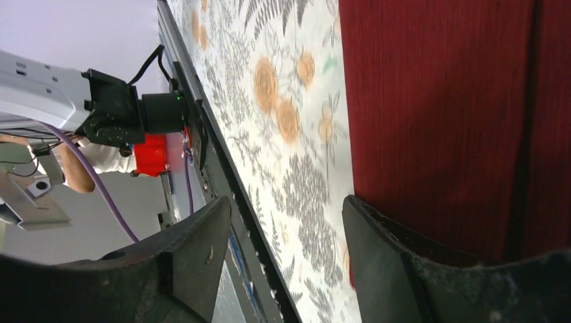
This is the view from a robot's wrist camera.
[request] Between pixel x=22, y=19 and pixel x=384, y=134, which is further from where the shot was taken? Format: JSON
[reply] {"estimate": "pixel x=22, y=19"}
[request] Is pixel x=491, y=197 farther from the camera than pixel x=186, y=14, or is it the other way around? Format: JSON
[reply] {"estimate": "pixel x=186, y=14"}
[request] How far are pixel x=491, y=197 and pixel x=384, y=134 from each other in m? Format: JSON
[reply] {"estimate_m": 0.047}
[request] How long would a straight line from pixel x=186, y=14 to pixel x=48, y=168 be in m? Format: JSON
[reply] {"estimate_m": 0.706}
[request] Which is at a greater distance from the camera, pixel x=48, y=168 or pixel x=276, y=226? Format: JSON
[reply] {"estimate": "pixel x=48, y=168"}
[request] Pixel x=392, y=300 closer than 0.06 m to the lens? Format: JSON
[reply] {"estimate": false}
